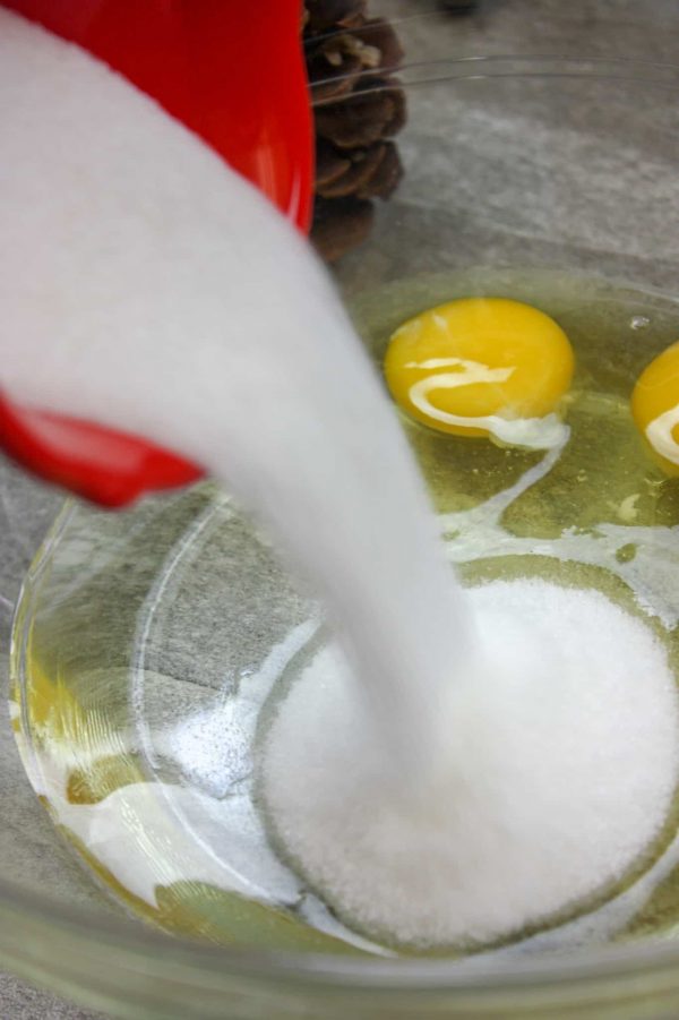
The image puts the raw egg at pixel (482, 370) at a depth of 40 centimeters.
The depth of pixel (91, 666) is 37 centimeters.
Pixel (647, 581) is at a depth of 39 centimeters.
